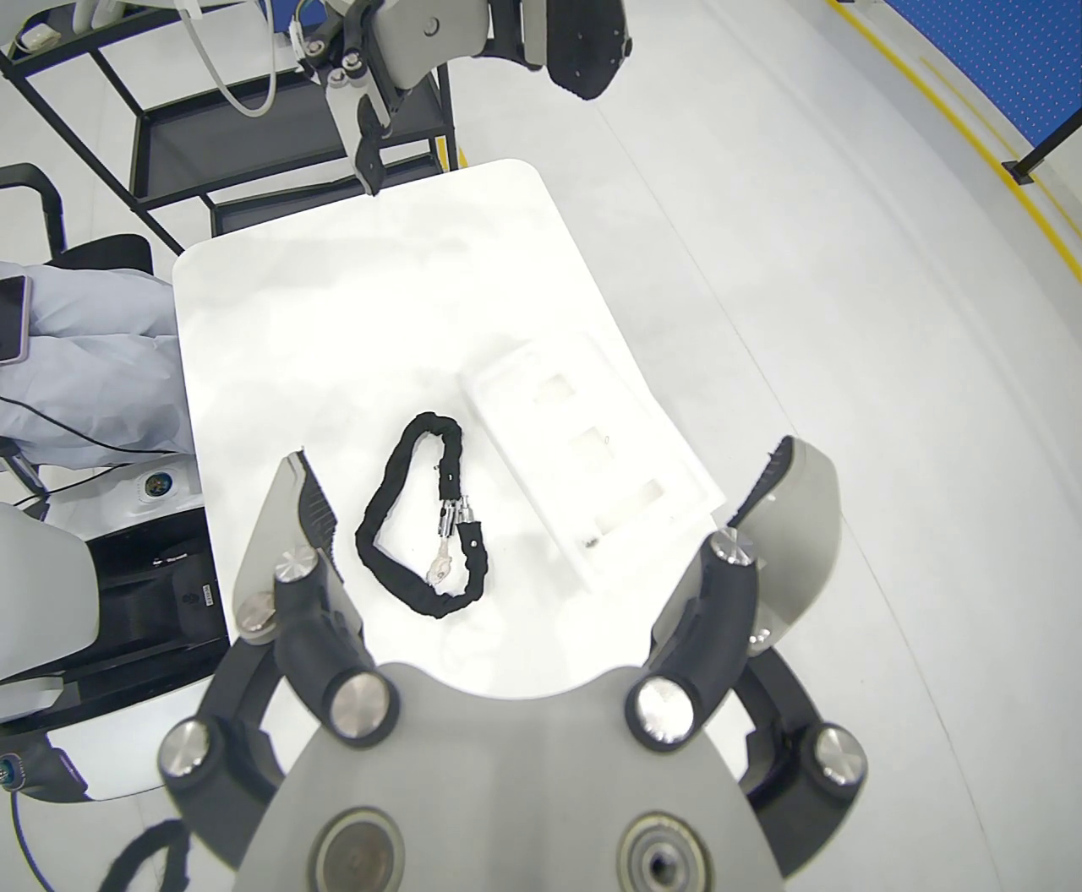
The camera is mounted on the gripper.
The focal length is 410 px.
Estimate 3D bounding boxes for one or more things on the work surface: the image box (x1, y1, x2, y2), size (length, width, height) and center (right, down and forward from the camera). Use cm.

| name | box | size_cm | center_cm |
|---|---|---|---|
| black chain lock | [356, 412, 488, 618] | [22.9, 14.1, 2.0] | [-15.0, 8.7, 49.1] |

